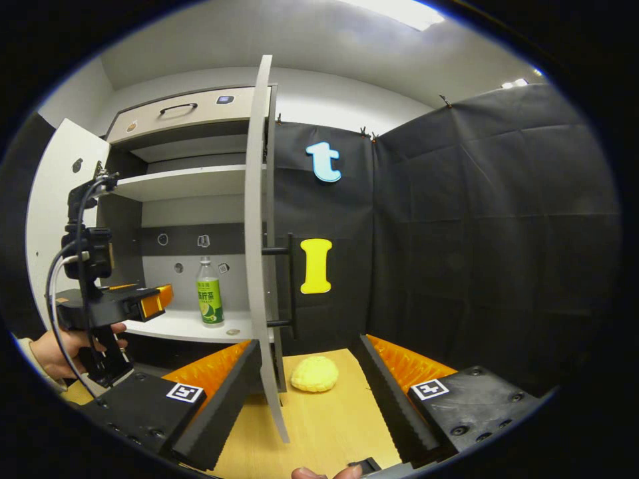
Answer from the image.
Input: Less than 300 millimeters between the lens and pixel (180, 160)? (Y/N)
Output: N
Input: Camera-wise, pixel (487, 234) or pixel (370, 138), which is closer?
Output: pixel (487, 234)
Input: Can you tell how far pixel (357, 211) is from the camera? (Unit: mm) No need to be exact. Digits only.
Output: 1253
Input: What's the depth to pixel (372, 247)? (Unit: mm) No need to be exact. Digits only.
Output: 1273
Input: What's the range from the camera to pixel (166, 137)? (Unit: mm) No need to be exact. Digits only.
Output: 433
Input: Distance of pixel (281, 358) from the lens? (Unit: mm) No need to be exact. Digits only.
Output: 449
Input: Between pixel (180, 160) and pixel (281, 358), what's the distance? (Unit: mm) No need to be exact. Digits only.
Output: 833
